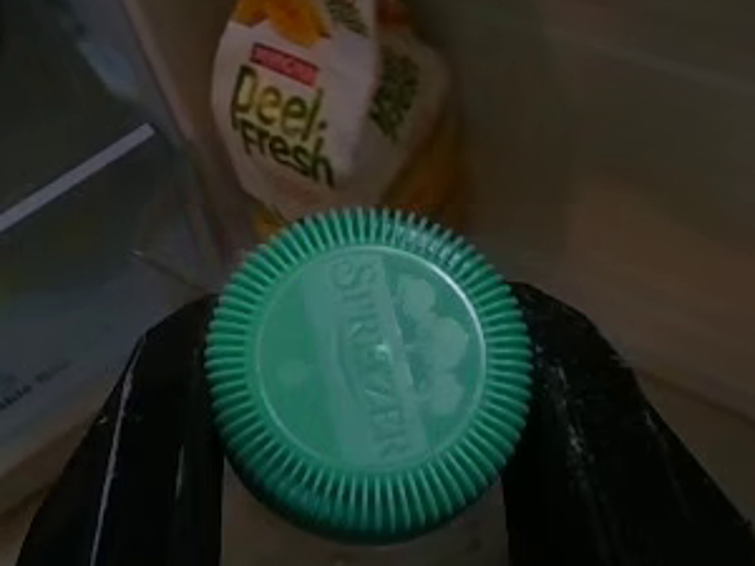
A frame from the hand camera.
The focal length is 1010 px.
The span of the green cap at [368, 338] from edge to edge is 2.8 cm.
